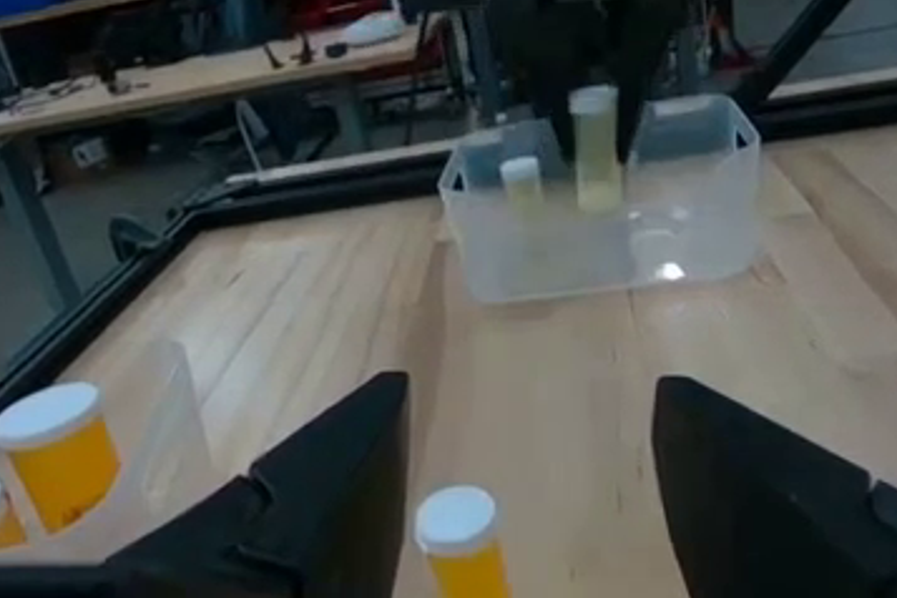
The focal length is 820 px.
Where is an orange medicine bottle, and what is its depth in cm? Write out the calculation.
Position in the image: (458, 543)
Edge pixels: (439, 585), (503, 573)
Apparent span = sqrt((503 - 439)**2 + (585 - 573)**2) = 65 px
Actual span ~ 2.1 cm
Distance = focal length * actual span / apparent span = 820 * 2.1 / 65 = 26.5 cm
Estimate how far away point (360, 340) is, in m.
0.520
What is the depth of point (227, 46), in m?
3.266
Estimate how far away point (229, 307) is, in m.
0.610
